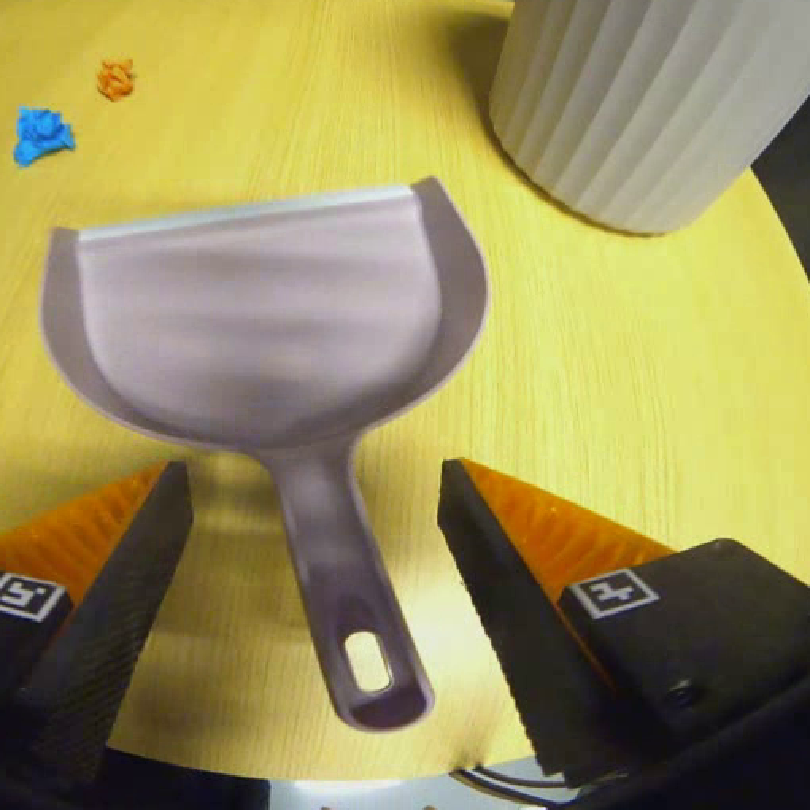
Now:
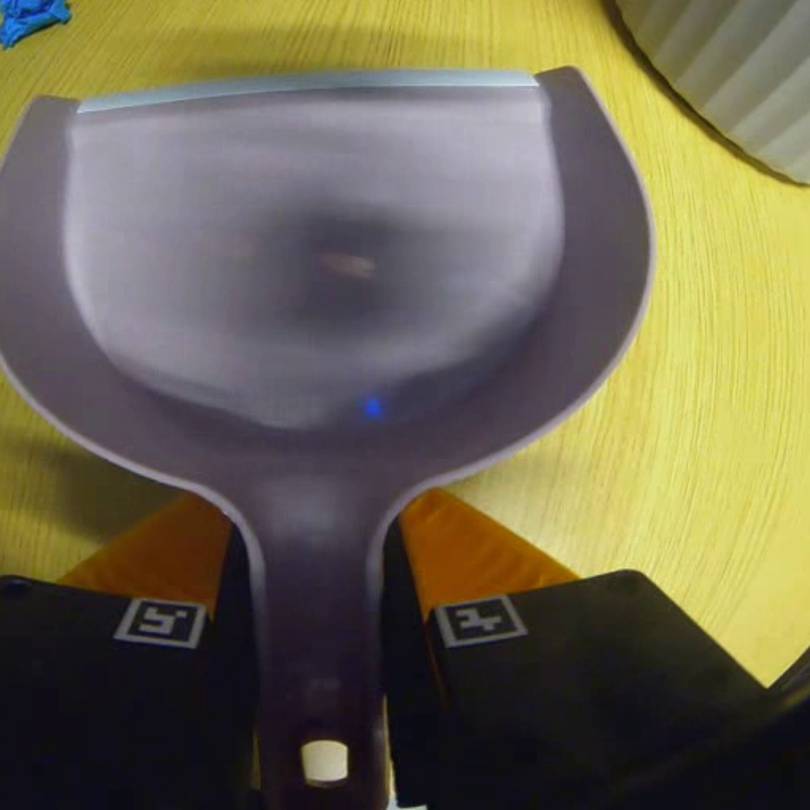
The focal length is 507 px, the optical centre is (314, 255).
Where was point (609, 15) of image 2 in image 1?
[483, 125]
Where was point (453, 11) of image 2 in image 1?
[367, 139]
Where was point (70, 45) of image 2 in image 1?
[79, 170]
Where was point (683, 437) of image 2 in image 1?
[568, 416]
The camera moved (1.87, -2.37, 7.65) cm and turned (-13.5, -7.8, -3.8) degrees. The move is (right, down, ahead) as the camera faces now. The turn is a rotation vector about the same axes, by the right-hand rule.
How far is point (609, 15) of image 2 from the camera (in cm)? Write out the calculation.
Match in image 1: (483, 125)
Lens distortion: too large to triangulate
Depth ≈ 20.3 cm
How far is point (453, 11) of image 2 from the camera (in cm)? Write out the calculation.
Match in image 1: (367, 139)
Lens distortion: too large to triangulate
Depth ≈ 20.4 cm
